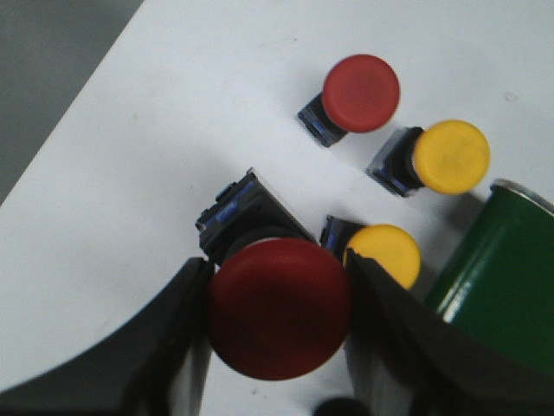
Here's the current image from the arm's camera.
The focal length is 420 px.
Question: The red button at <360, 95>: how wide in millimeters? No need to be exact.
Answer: Maybe 38mm.

